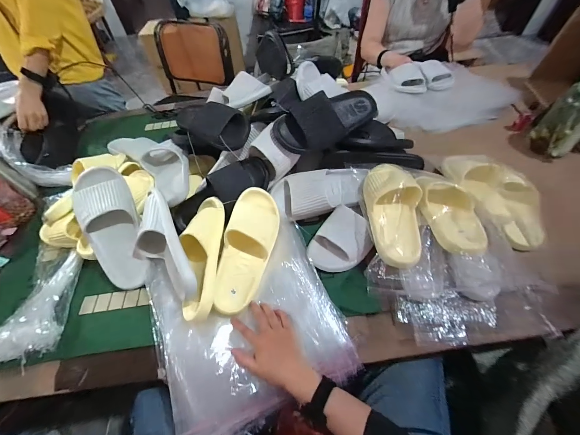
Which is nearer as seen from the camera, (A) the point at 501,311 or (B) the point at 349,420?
(B) the point at 349,420

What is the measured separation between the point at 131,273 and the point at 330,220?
445mm

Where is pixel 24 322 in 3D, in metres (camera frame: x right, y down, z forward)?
(-0.496, 0.196, 0.475)

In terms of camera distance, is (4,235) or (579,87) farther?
(4,235)

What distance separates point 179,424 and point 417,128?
2.972 ft

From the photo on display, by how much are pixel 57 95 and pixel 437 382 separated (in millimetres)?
1367

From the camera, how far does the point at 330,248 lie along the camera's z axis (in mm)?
563

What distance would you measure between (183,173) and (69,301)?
36.5cm

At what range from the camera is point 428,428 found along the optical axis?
1.520 feet

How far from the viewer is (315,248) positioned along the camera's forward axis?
56.6 centimetres

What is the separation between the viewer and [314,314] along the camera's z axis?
0.487 m

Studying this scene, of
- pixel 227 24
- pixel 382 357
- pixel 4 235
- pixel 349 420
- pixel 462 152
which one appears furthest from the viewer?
pixel 227 24

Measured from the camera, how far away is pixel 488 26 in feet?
6.351

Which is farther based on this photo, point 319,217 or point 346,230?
point 319,217

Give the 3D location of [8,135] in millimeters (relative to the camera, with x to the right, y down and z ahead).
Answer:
(-857, -249, 772)

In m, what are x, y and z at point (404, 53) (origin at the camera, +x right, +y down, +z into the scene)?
(0.463, -0.661, 1.027)

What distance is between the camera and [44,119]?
0.813 metres

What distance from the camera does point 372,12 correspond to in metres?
1.054

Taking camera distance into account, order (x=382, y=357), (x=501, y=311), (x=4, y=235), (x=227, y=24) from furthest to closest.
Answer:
(x=227, y=24)
(x=4, y=235)
(x=501, y=311)
(x=382, y=357)

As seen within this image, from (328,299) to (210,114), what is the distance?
51.1cm

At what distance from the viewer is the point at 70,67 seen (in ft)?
2.786

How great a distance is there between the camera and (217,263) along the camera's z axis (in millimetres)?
510

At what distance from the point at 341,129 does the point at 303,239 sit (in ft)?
0.894
